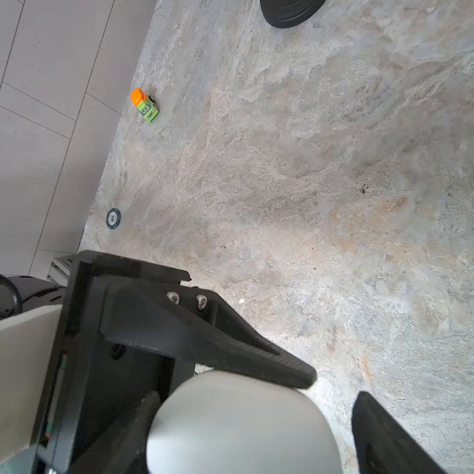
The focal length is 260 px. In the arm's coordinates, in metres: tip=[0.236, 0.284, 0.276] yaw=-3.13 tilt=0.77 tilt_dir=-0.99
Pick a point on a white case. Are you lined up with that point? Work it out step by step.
White case: at (238, 422)
Going straight down, the gripper lands at: (247, 408)
Offset right in the image ≈ 0.006 m (measured in the arm's xy plane; from this camera angle, the point appears left of the landing spot)
Offset up in the image ≈ 0.002 m
Image right, in the arm's axes = (cos(yaw), sin(yaw)) = (cos(-3.13), sin(-3.13)) = (-1.000, -0.012)
Image up, in the arm's axes = (-sin(yaw), cos(yaw)) = (0.012, -1.000)
Move = offset right × image right + offset up × image up = 0.006 × (-1.000, -0.012) + 0.002 × (0.012, -1.000) = (-0.006, -0.002) m
Target = tip + move = (0.236, 0.284) + (-0.006, -0.002) = (0.230, 0.282) m
Distance to move = √((-0.006)² + (-0.002)²) = 0.006 m
Lined up (within 0.02 m)? 0.006 < 0.02, so yes
